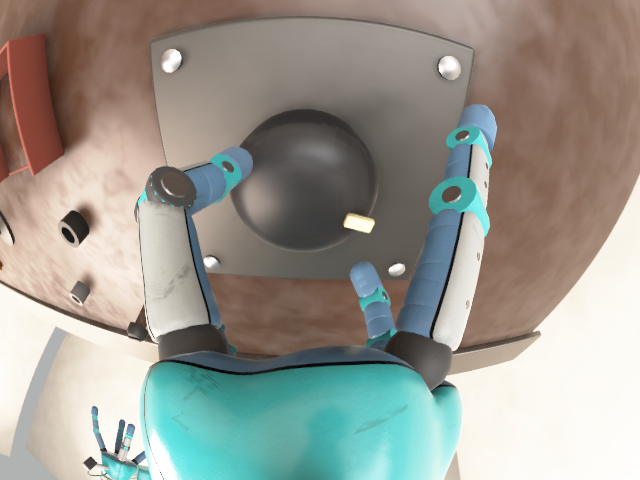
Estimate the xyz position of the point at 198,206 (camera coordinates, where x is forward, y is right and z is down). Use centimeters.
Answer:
(6.8, -3.6, -1.0)

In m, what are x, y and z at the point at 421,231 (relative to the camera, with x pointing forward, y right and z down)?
(0.193, 0.084, -0.007)

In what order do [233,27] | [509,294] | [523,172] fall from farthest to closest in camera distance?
[509,294] → [523,172] → [233,27]

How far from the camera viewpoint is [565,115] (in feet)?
0.394

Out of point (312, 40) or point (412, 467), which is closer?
point (412, 467)

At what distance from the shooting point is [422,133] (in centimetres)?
14.2

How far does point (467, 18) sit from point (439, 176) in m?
0.118

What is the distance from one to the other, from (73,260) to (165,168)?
366mm

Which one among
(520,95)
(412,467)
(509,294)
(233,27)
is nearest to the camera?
(412,467)

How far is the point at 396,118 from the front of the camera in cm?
13.7

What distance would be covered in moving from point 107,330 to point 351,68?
0.561m

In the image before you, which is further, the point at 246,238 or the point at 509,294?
the point at 509,294

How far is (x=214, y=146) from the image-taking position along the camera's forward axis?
14.8 centimetres

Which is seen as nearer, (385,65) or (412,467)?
(412,467)

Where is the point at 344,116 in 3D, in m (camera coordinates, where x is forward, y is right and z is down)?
(0.137, 0.015, -0.075)

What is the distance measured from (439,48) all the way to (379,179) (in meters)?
0.099

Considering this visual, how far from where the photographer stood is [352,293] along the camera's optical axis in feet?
0.839

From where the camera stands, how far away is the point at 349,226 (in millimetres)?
137

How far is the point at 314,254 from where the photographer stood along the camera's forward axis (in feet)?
0.686

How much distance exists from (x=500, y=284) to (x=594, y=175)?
0.613 ft

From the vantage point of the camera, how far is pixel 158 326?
1.57 inches

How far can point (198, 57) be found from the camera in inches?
4.28

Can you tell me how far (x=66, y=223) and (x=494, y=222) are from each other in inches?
17.28
